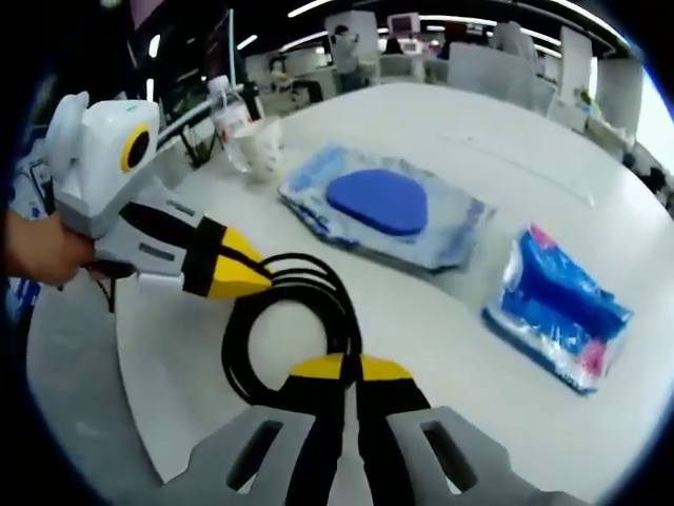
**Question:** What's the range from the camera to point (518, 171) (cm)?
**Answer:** 22.8

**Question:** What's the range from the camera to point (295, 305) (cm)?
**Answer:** 16.3

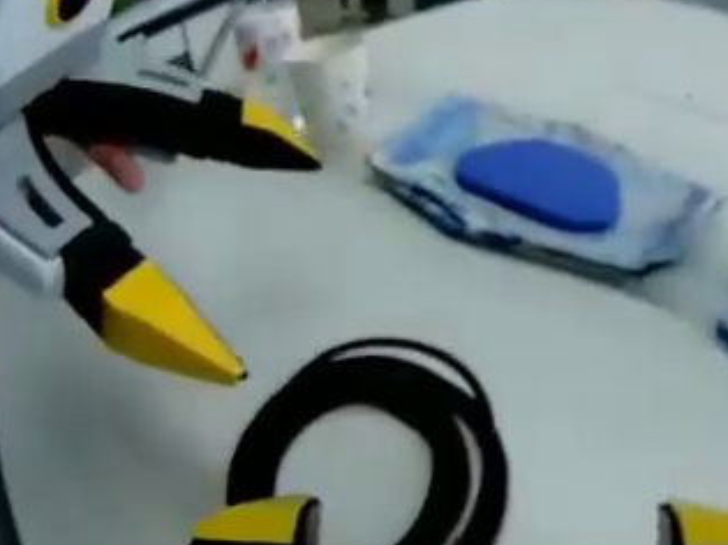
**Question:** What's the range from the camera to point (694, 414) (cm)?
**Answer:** 15.4

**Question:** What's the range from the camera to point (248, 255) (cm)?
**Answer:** 30.0

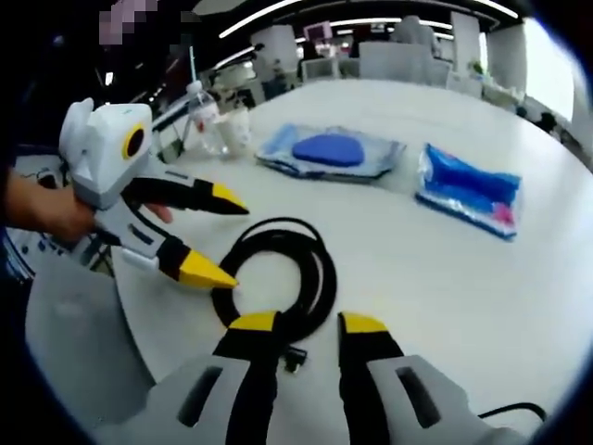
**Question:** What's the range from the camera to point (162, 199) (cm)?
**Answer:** 15.5

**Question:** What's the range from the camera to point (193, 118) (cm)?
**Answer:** 31.7

